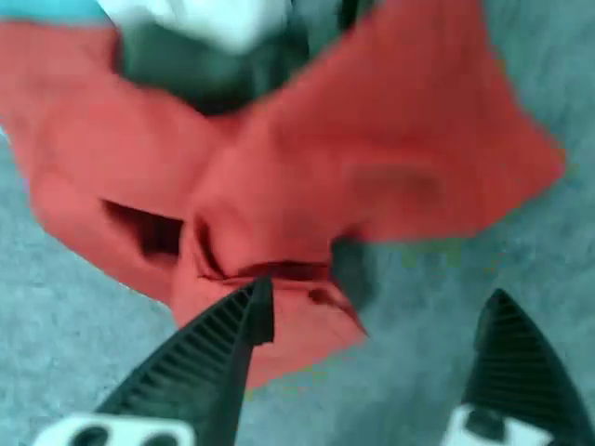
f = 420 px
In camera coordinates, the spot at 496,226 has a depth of 8.9 inches.
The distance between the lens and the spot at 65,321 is 9.4 inches.
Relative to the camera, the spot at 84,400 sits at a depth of 9.9 inches.
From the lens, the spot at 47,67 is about 7.8 inches away.
